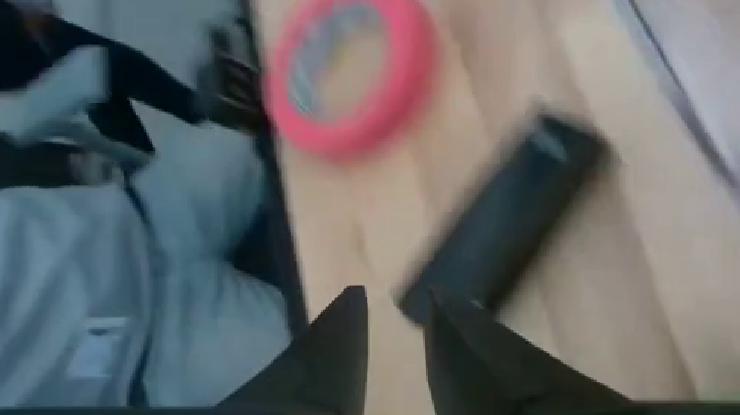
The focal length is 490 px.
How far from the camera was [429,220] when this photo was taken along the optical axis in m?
0.282

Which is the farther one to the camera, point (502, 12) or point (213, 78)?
point (213, 78)

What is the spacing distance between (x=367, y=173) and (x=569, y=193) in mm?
132

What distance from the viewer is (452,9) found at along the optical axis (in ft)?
0.972

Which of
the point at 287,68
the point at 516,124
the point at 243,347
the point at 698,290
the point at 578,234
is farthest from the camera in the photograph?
the point at 243,347

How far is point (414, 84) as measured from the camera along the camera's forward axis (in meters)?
0.286

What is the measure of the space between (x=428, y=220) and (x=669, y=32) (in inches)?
5.68

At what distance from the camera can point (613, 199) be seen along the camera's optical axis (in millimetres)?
228

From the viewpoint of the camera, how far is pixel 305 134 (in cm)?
31.5

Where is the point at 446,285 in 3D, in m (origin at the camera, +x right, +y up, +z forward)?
(0.034, -0.035, 0.221)

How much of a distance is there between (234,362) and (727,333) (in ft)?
1.904

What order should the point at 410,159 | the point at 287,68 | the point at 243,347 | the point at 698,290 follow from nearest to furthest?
the point at 698,290
the point at 410,159
the point at 287,68
the point at 243,347

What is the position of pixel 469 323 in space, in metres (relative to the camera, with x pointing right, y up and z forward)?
(0.017, -0.020, 0.085)

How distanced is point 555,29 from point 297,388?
0.250m

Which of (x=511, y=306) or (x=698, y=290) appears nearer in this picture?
(x=698, y=290)

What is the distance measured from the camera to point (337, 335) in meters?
0.078

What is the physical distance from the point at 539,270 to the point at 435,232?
2.39 inches

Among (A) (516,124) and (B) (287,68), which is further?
(B) (287,68)

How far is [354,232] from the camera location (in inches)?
12.32

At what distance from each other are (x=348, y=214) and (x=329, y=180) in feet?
0.095

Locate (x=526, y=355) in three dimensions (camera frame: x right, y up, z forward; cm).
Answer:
(2.3, -2.2, 7.2)

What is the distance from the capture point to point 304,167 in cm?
34.9

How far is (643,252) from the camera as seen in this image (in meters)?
0.218
